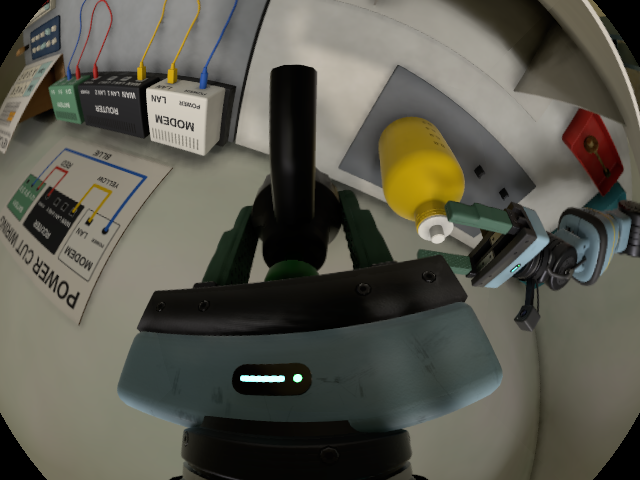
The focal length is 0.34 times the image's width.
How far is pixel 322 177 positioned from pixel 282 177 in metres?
0.054

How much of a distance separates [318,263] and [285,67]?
0.298 feet

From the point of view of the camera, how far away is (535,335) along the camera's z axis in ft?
1.617

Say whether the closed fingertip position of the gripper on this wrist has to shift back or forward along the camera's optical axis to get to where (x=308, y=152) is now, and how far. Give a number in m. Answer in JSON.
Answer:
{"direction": "back", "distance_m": 0.068}

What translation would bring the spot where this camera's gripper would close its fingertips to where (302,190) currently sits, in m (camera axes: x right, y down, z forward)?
(0.008, 0.000, -0.060)

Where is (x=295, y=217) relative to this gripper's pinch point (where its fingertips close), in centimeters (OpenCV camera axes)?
(0.4, 1.1, -5.2)

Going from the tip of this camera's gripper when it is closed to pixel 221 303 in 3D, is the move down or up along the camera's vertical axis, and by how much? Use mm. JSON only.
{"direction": "down", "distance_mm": 41}

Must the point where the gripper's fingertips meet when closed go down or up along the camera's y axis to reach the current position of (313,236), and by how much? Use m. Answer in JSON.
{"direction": "down", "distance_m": 0.019}

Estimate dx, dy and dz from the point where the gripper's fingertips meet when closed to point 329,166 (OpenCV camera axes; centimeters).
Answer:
(3.4, -12.0, 25.5)

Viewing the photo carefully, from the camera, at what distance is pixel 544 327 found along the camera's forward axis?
1.538ft

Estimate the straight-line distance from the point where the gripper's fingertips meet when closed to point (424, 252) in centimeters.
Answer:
17.0

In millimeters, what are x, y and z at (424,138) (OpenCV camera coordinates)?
(131, -127, 233)

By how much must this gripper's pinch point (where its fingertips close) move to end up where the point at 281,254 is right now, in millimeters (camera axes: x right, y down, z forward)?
(-3, 28, -45)

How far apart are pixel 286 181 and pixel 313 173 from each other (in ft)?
0.043

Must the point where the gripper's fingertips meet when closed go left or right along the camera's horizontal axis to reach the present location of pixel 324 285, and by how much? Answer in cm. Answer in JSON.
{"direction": "right", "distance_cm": 1.7}

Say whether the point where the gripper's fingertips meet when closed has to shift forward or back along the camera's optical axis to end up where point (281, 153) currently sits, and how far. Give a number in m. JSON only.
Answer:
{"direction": "back", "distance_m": 0.070}

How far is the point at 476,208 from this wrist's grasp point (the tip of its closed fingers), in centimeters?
16.3

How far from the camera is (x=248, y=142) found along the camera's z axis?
0.381 metres

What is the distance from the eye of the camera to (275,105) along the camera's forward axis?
7.3 cm

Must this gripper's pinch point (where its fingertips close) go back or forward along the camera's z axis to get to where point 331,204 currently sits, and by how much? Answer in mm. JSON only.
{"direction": "back", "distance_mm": 25}
